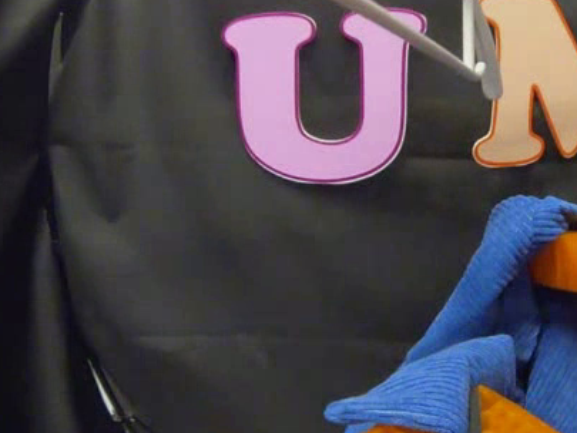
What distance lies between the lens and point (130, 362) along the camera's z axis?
83.4 centimetres

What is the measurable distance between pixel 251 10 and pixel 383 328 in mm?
595

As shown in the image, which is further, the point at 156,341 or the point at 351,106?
the point at 156,341

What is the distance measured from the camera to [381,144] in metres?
0.636

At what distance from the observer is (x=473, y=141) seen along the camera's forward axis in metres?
0.601

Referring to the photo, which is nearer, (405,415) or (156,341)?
(405,415)

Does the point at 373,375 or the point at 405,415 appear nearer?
the point at 405,415

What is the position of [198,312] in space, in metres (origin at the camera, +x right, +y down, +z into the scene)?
(-0.163, 0.183, 0.764)

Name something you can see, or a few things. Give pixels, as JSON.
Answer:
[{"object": "blue garment", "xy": [505, 332]}]

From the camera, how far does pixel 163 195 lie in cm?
72.9

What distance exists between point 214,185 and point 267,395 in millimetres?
425

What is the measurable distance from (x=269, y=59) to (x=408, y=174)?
0.282m

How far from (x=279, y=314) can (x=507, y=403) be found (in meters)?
0.633

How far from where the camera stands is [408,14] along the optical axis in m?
0.556

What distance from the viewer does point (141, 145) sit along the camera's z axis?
2.353 feet

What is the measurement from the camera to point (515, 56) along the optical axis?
546 millimetres

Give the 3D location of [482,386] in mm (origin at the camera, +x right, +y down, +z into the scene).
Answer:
(56, 63, 126)

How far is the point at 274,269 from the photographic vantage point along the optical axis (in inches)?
28.16
